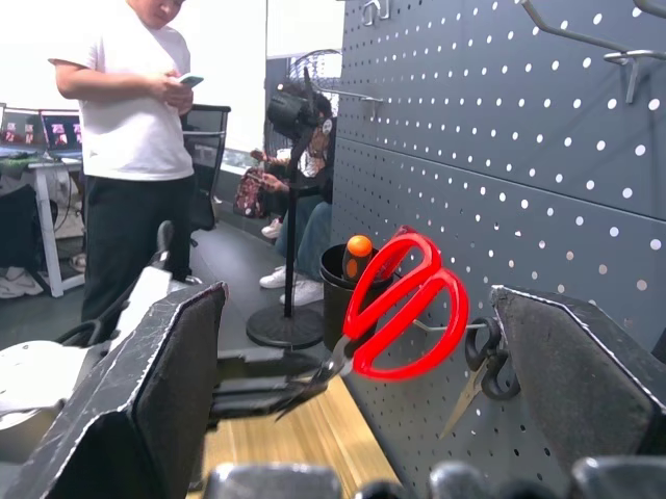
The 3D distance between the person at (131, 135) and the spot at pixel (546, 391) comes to 138.2 cm.
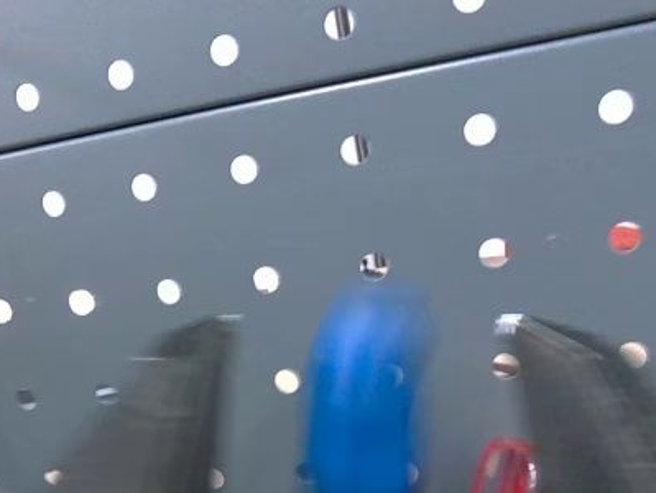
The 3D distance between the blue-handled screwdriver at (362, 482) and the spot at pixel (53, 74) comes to 12.4 cm.
